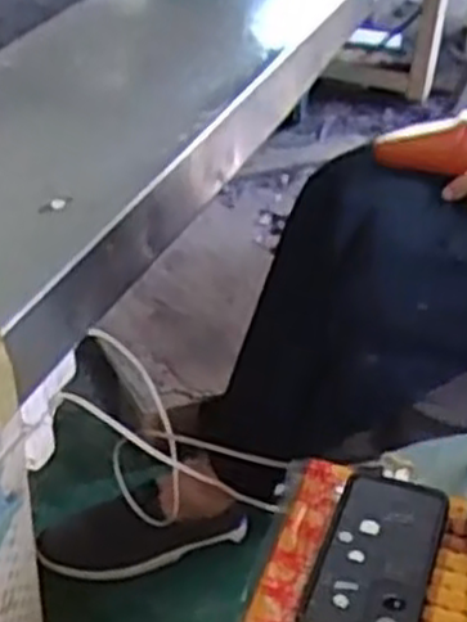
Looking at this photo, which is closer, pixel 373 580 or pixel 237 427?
pixel 373 580

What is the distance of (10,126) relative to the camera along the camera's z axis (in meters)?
0.749

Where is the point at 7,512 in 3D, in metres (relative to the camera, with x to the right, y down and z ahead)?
(-0.193, 0.172, 0.828)

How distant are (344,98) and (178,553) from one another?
6.219 feet

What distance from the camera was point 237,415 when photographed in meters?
1.508

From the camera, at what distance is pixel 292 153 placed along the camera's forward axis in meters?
2.387

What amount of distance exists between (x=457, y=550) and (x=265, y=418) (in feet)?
2.611

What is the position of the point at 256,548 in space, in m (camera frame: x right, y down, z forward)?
(0.032, 0.326, 1.343)

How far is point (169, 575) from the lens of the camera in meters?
1.284

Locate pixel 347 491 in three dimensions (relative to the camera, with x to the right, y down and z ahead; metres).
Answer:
(0.088, 0.139, 0.759)

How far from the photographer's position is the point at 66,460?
145.7 cm

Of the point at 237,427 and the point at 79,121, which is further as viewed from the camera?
the point at 237,427

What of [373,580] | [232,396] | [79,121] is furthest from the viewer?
[232,396]

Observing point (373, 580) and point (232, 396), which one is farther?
point (232, 396)

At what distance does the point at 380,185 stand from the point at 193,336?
63.8cm

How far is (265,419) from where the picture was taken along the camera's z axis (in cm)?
151.7

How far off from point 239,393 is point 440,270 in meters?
0.556

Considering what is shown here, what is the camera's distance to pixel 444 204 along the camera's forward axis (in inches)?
40.20

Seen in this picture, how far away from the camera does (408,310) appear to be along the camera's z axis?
0.967 m

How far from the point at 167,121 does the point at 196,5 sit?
20.7 cm

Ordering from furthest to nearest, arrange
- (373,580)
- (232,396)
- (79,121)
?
(232,396), (79,121), (373,580)

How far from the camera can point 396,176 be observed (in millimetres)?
1028

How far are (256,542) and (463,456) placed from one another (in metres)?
0.374
